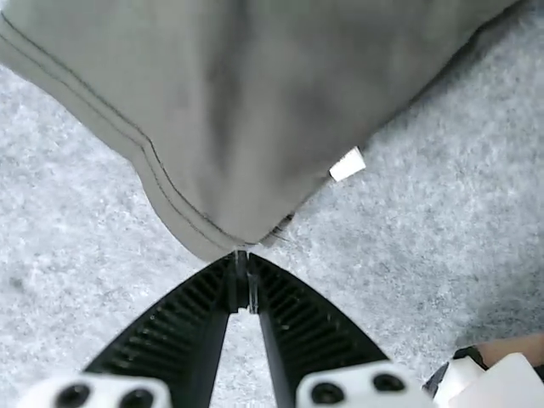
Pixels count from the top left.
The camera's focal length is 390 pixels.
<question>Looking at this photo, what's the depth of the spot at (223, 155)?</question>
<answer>~183 mm.</answer>
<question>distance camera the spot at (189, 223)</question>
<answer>~198 mm.</answer>
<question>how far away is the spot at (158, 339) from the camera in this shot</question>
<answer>~89 mm.</answer>
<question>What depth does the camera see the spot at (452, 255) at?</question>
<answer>~177 mm.</answer>
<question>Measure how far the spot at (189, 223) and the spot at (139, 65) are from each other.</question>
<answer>~79 mm.</answer>
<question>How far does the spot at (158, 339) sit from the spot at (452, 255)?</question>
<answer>~141 mm.</answer>
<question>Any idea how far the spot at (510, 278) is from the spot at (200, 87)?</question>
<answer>~166 mm.</answer>
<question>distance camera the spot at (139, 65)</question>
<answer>~182 mm.</answer>
